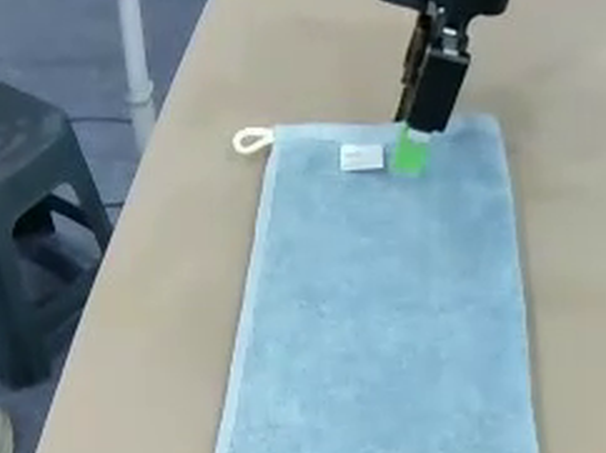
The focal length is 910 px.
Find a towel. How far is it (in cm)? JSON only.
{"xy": [379, 441], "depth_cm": 50.7}
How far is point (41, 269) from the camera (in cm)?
165.1
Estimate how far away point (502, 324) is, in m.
0.569
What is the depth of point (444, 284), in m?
0.587
